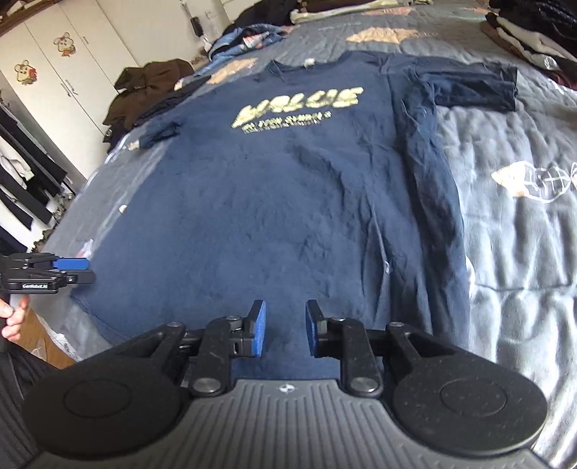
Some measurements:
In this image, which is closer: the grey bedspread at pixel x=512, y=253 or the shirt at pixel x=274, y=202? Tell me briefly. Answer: The grey bedspread, I think.
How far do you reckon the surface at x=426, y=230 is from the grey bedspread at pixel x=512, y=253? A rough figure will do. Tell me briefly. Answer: Straight line: 8 centimeters.
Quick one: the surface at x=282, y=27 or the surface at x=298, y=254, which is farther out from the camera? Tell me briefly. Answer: My answer is the surface at x=282, y=27.
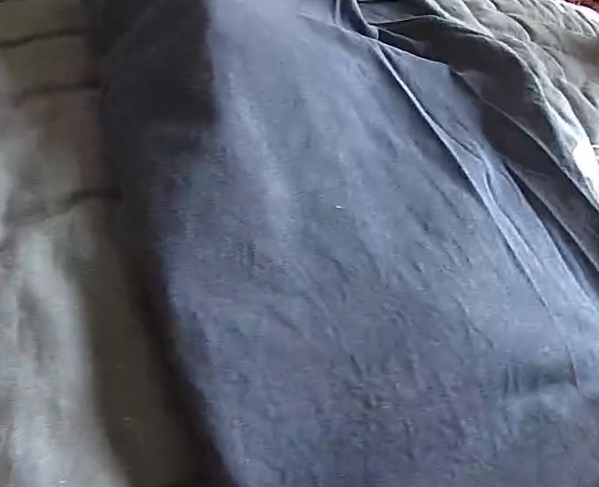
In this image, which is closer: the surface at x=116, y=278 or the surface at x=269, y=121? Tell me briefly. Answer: The surface at x=116, y=278, I think.
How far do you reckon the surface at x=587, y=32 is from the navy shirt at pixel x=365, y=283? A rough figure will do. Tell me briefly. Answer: Straight line: 56 centimeters.
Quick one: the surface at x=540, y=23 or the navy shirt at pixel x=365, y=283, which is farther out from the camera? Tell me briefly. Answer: My answer is the surface at x=540, y=23.
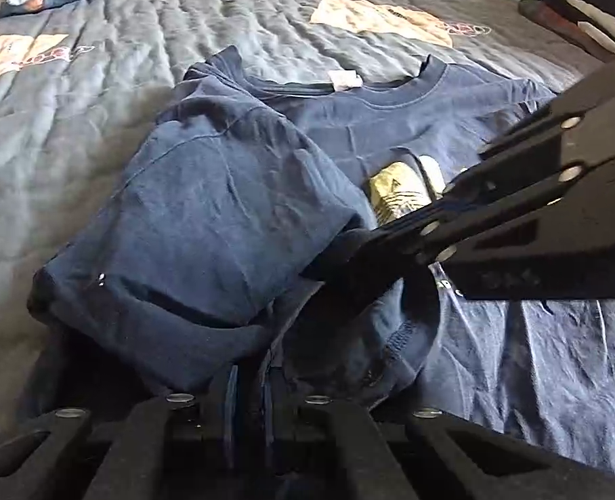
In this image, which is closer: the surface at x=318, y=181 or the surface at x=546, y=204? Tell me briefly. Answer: The surface at x=546, y=204, I think.
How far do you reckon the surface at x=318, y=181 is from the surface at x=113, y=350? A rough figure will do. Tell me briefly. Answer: Straight line: 12 centimeters.
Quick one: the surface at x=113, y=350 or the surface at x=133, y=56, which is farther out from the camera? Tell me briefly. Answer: My answer is the surface at x=133, y=56.
